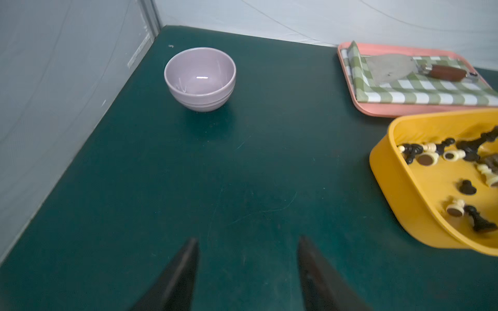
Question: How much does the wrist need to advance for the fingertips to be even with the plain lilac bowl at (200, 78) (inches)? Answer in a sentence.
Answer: The forward offset of the plain lilac bowl at (200, 78) from the gripper's fingertips along the gripper's pointing direction is 11.9 inches.

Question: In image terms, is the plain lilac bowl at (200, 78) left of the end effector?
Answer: Yes.

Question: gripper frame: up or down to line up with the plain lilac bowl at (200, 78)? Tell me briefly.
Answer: Go up.

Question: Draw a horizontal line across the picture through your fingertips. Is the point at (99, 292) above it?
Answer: No.

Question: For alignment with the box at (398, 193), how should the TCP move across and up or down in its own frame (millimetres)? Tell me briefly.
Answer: Move 193 millimetres to the right and 57 millimetres down.

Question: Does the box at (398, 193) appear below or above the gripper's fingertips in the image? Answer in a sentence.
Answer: In the image, the box at (398, 193) is above the gripper's fingertips.

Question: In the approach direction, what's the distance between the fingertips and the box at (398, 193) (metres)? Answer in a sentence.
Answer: Depth-wise, along the approach, the box at (398, 193) lies in front of the fingers by 0.112 metres.

